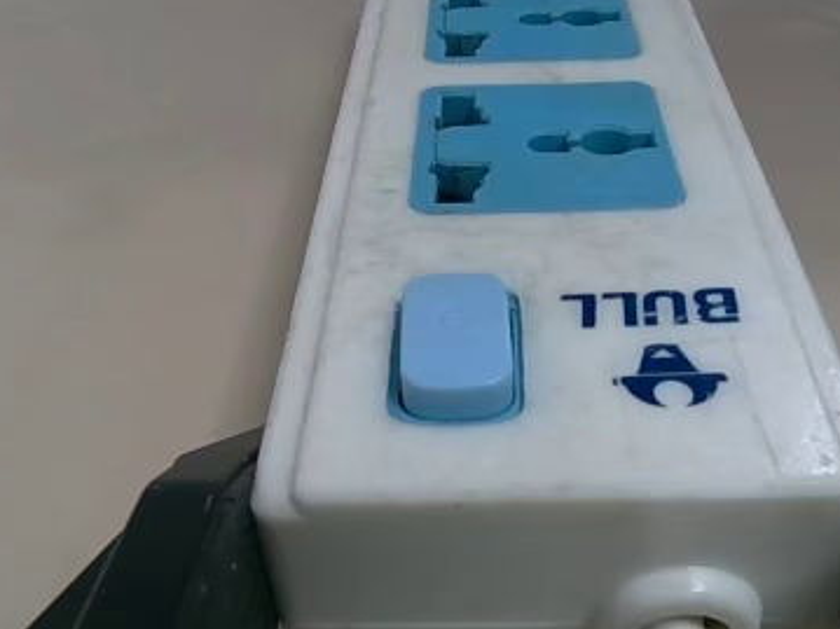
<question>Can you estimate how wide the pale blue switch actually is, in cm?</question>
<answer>About 1.2 centimeters</answer>
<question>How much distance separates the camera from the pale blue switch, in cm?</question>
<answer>About 8.7 centimeters</answer>
